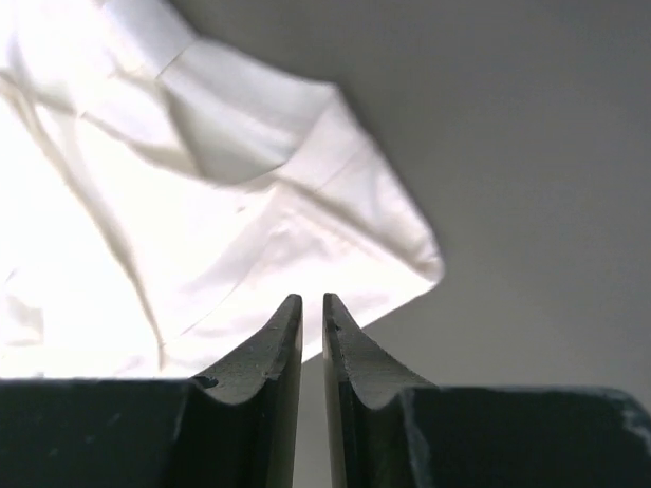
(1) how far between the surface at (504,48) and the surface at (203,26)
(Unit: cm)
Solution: 12.8 centimetres
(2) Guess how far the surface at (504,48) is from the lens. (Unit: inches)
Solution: 6.4 inches
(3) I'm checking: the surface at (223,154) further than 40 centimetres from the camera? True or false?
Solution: false
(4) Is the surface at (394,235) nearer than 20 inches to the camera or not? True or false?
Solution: true
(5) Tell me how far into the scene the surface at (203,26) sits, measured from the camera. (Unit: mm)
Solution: 183 millimetres
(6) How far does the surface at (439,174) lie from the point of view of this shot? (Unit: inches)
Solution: 7.3 inches
